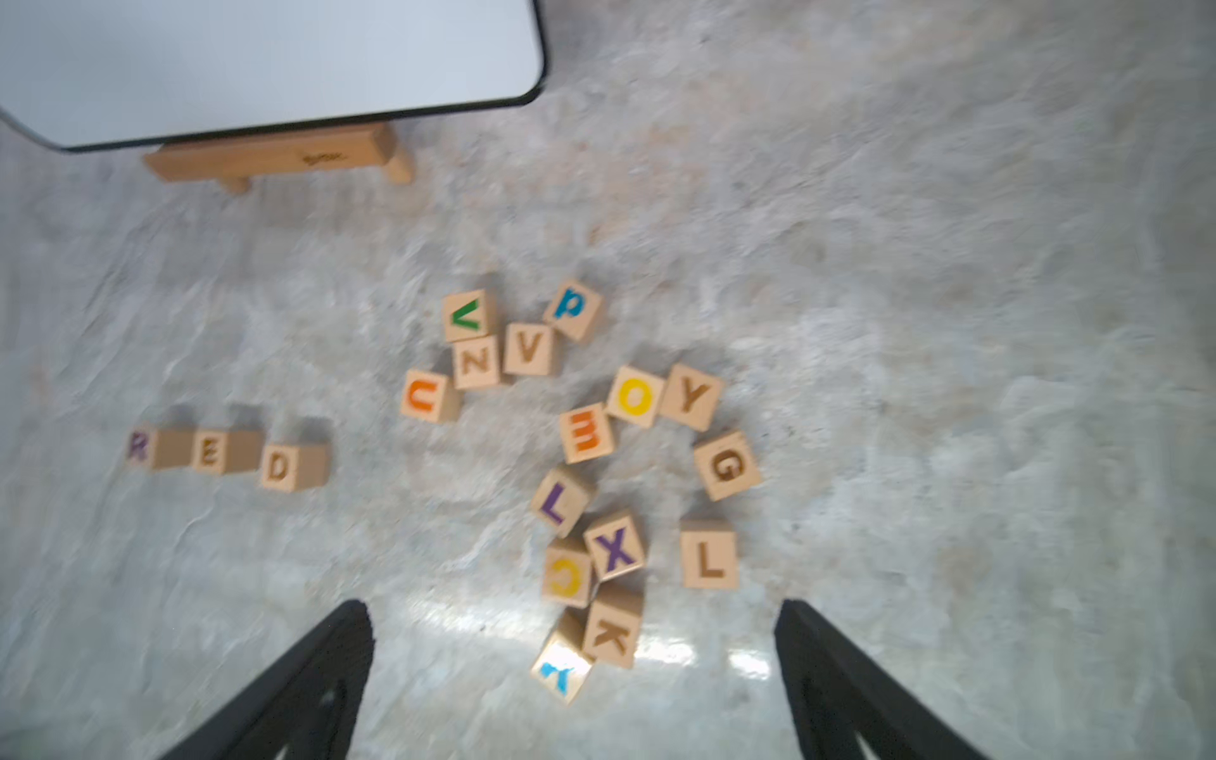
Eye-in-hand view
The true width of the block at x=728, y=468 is 3.1cm.
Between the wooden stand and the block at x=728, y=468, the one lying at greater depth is the wooden stand.
